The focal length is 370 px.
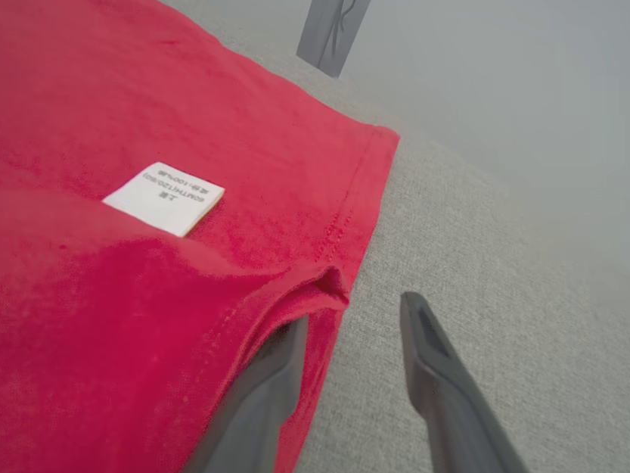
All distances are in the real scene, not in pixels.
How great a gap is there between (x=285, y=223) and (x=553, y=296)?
15.8 cm

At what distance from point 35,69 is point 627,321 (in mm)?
339

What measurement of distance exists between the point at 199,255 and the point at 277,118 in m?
0.106

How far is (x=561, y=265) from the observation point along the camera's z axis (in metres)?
0.228

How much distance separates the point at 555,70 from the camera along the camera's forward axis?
44.8 centimetres

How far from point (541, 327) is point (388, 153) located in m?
0.123

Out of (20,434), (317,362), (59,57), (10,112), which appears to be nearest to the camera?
(20,434)

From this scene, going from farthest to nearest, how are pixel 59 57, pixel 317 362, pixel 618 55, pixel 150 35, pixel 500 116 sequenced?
pixel 500 116 → pixel 618 55 → pixel 150 35 → pixel 59 57 → pixel 317 362

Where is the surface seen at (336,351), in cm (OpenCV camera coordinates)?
(0.7, 3.9, 12.3)

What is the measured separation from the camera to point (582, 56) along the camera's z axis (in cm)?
43.0

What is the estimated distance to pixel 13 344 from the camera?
9.3 cm

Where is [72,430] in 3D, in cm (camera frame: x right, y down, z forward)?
(-5.7, 4.5, 8.7)

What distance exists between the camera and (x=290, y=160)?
0.188 meters

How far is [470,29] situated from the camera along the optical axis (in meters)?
0.463

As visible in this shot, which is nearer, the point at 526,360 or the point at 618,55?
the point at 526,360

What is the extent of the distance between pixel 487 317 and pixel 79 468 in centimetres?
15.7

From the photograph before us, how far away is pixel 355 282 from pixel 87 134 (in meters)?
0.115

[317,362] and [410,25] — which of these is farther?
[410,25]

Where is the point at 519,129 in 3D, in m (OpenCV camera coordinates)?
(0.280, -0.148, 0.503)

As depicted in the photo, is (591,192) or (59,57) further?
(591,192)

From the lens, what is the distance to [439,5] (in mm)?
464

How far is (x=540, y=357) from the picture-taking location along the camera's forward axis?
0.161 metres

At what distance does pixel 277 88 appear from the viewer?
214mm
